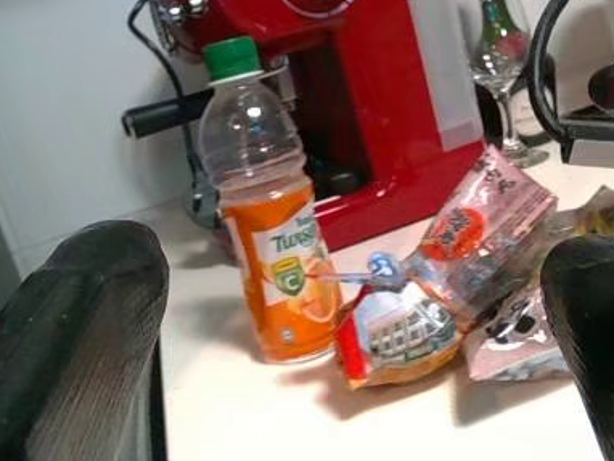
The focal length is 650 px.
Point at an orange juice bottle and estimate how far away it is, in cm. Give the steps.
Location: (254, 158)
Endpoints: (218, 44), (314, 354)
Size in pixels = √((314 − 218)² + (354 − 44)²) = 325 px
Physical size ≈ 18.0 cm
Depth = focal length × physical size ÷ size in pixels = 650 × 18.0 ÷ 325 = 36.0 cm
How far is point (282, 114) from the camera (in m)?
0.365
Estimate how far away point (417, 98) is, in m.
0.561
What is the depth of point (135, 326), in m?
0.088
